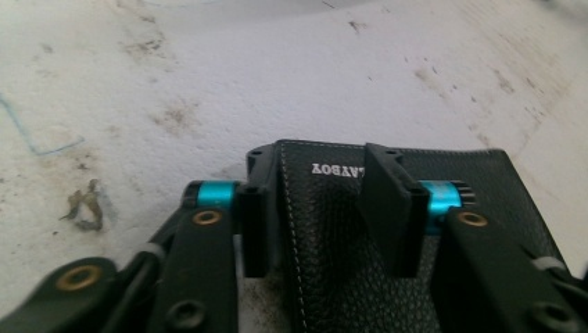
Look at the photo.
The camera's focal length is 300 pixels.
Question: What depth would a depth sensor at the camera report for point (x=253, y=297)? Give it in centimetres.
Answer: 9.7 cm

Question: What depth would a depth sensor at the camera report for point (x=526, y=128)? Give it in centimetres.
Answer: 19.3 cm

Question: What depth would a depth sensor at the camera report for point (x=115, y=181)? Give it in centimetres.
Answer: 10.0 cm

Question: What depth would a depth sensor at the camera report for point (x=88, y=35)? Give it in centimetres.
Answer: 12.2 cm

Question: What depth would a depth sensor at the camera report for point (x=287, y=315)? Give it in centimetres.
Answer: 9.1 cm

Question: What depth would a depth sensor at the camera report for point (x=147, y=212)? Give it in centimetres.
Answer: 9.8 cm

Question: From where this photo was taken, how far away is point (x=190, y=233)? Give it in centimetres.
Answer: 6.3 cm

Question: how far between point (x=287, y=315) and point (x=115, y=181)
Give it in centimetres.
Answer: 7.1 cm

